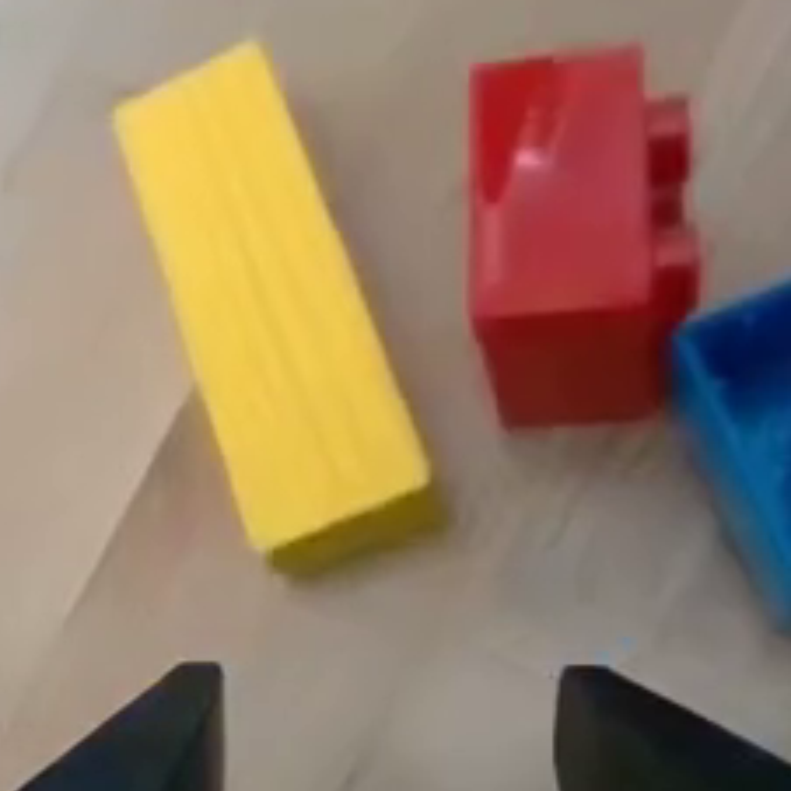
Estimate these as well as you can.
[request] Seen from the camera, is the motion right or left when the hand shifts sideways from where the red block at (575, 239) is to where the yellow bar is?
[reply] Left.
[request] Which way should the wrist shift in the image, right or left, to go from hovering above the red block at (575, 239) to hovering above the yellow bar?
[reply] Left.
